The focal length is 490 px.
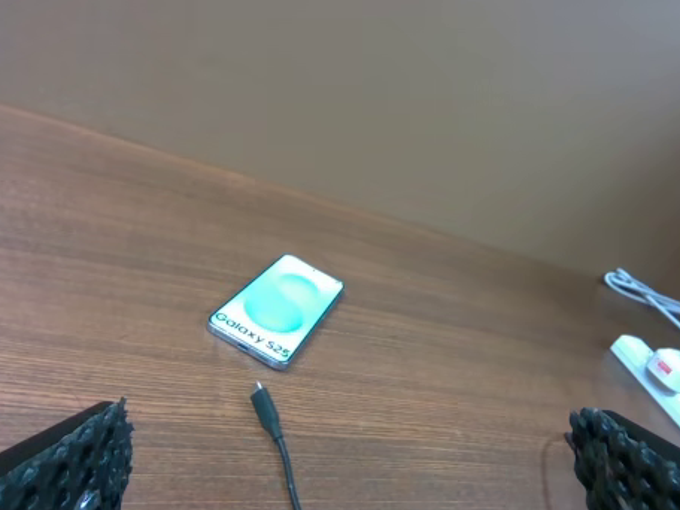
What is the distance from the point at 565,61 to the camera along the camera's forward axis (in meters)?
0.621

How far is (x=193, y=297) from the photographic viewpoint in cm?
38.6

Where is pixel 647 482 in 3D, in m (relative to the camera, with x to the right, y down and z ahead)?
(0.050, 0.037, 0.075)

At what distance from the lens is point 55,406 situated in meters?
0.267

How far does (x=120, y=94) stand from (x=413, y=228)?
0.408 metres

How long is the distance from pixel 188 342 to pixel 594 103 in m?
0.629

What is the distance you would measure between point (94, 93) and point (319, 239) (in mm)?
287

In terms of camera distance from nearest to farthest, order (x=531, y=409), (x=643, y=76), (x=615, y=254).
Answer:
(x=531, y=409) → (x=643, y=76) → (x=615, y=254)

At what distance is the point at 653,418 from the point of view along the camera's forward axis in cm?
52.8

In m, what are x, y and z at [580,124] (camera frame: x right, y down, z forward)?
(0.348, -0.189, 0.680)

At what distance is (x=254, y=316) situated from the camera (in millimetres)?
384

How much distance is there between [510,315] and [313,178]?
0.308 metres

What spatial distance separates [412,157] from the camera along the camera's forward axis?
653mm

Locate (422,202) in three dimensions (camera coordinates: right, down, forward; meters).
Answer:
(0.121, -0.077, 0.697)

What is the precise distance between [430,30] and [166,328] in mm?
446

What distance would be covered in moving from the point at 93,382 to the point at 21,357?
41 millimetres

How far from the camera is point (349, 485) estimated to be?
0.978 feet

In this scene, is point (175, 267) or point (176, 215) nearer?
point (175, 267)

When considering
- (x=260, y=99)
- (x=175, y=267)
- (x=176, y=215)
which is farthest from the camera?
(x=260, y=99)

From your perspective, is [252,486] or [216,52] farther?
[216,52]

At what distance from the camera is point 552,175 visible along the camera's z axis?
719 mm

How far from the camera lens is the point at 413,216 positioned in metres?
0.709

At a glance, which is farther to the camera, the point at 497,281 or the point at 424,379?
the point at 497,281
